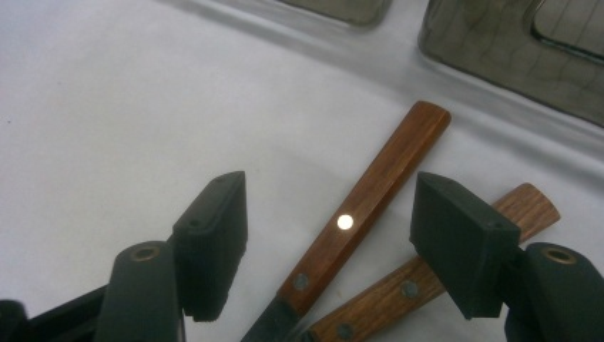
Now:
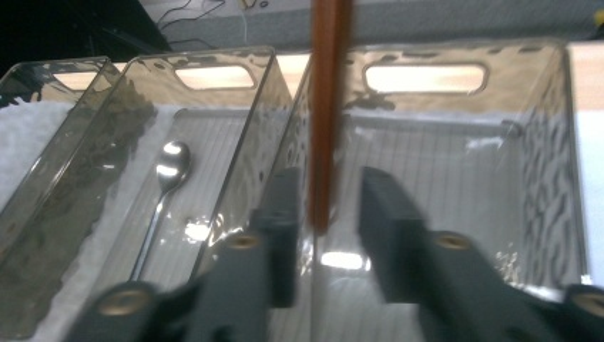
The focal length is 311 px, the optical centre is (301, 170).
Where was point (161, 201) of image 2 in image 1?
out of view
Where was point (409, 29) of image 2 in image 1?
out of view
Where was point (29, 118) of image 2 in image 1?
out of view
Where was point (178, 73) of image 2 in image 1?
out of view
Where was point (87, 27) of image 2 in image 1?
out of view
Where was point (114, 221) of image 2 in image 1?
out of view
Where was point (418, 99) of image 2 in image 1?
out of view
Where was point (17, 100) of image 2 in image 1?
out of view
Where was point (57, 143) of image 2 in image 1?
out of view
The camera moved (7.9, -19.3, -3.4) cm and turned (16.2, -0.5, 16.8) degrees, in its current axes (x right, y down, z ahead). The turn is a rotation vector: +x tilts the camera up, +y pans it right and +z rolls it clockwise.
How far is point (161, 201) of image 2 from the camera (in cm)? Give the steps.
In image 1: out of view, so can't triangulate
Estimated depth ≈ 29.7 cm
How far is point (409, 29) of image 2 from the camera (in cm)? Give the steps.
In image 1: out of view, so can't triangulate
Estimated depth ≈ 123.1 cm
